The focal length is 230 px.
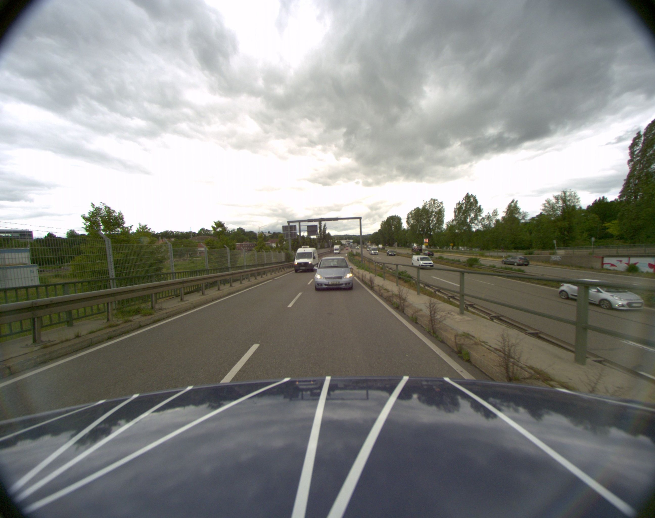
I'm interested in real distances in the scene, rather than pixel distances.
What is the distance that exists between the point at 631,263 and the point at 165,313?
44005 millimetres

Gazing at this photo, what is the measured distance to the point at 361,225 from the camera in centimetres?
3530

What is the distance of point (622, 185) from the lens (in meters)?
37.7

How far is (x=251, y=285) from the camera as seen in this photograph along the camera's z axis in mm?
13422

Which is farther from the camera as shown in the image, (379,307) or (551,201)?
(551,201)

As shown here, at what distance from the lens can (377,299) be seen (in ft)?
28.8

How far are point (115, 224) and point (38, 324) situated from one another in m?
5.95

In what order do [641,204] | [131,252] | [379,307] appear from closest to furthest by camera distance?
[379,307] → [131,252] → [641,204]

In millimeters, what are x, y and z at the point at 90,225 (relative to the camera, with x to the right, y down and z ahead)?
(-8474, -1274, 8175)

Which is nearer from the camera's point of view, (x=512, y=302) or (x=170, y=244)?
(x=170, y=244)

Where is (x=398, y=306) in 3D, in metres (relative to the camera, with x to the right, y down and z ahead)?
(2.06, 1.31, 6.81)

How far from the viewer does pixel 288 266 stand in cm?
2629

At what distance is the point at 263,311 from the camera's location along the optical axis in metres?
7.35

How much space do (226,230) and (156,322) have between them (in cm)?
1156

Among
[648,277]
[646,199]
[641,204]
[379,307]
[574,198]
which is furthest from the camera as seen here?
[574,198]

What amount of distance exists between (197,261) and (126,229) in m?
2.75

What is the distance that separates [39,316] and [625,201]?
62.7m

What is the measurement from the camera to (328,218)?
34915 millimetres

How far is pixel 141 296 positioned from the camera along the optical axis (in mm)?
6349

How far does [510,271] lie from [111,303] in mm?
31958

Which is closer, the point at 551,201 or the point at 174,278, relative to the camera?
the point at 174,278

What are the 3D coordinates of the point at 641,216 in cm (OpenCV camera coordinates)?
(4272, -612, 3140)

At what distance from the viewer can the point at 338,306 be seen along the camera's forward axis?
7.80 m
